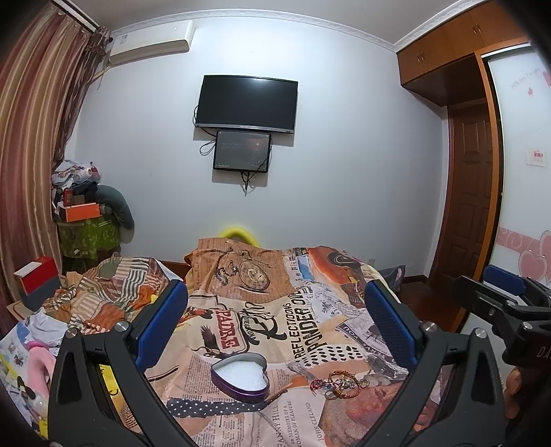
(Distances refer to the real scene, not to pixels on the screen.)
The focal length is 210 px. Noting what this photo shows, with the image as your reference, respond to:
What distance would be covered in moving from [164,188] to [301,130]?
115.6 centimetres

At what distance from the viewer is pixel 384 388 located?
0.744ft

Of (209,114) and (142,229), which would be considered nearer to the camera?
(209,114)

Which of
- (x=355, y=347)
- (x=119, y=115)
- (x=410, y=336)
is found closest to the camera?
(x=410, y=336)

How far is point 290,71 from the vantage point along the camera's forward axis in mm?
1400

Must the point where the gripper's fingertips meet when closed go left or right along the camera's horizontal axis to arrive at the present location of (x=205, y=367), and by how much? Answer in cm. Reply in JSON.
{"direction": "left", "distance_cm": 13.1}

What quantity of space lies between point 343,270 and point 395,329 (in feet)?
2.783

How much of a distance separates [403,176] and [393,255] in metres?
0.777

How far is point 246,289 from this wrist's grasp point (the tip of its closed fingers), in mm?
615

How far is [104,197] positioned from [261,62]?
5.241ft

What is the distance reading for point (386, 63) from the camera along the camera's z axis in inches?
56.89

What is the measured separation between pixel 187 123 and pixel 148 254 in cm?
113.1

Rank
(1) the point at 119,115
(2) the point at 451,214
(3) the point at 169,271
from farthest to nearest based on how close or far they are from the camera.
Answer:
(2) the point at 451,214, (1) the point at 119,115, (3) the point at 169,271

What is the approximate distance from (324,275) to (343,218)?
94.1 cm

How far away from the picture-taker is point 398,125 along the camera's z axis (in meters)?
1.591

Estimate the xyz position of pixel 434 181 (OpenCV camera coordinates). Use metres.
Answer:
(1.676, -0.429, 1.750)

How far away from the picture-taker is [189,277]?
0.784m

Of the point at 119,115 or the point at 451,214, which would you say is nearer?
the point at 119,115

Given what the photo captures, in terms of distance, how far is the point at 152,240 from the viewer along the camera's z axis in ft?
5.062

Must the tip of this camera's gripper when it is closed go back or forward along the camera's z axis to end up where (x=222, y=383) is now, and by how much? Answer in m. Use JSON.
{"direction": "forward", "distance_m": 0.124}

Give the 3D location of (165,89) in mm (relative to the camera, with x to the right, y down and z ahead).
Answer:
(-904, -1079, 1305)

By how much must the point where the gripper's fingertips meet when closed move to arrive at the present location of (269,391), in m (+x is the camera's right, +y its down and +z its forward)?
(-0.011, 0.250, 0.141)

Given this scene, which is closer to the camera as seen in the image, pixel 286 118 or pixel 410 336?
pixel 410 336

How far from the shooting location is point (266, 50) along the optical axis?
4.371 feet

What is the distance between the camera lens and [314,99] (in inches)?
58.05

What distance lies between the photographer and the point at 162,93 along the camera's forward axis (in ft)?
4.291

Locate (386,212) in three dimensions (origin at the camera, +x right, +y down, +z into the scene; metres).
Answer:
(1.004, -0.087, 1.745)
